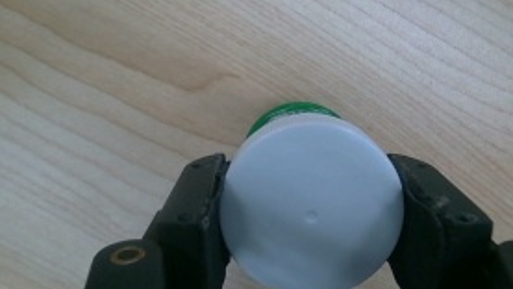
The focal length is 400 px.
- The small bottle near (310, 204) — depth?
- Roughly 0.085 m
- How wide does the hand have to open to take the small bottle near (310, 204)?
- Roughly 0.039 m
